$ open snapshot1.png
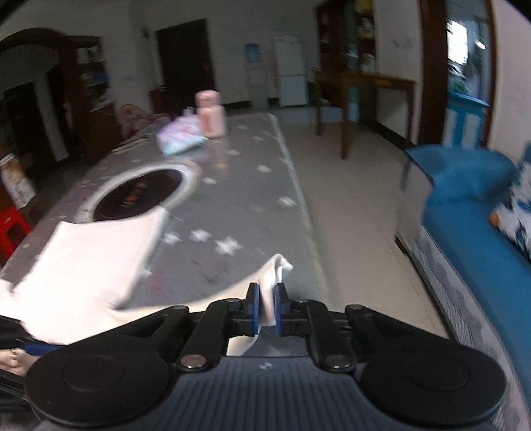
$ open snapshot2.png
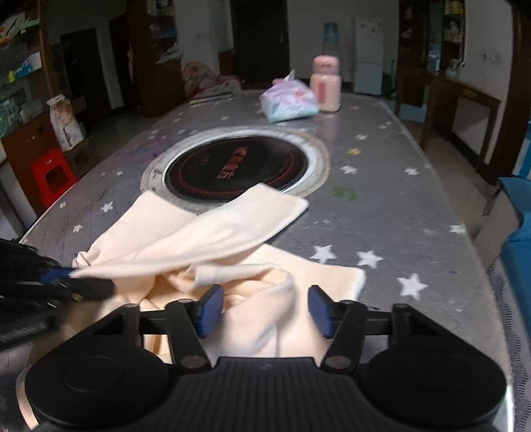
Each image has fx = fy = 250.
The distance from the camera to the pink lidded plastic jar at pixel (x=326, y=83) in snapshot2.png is fifty-two centimetres.
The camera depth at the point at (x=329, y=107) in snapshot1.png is three hundred sixty-seven centimetres.
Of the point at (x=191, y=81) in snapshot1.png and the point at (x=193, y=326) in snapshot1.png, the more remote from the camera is the point at (x=191, y=81) in snapshot1.png.
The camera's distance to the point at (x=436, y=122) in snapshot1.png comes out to one hundred seventy centimetres.
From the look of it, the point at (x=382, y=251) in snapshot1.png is one hundred fifteen centimetres from the camera.
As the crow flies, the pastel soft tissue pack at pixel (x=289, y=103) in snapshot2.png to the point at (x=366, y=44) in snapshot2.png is three hundred ninety-five centimetres.
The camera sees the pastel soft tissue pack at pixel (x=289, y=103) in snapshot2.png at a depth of fifty centimetres.
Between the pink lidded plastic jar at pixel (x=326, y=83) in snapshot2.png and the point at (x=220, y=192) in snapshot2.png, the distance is forty-two centimetres.
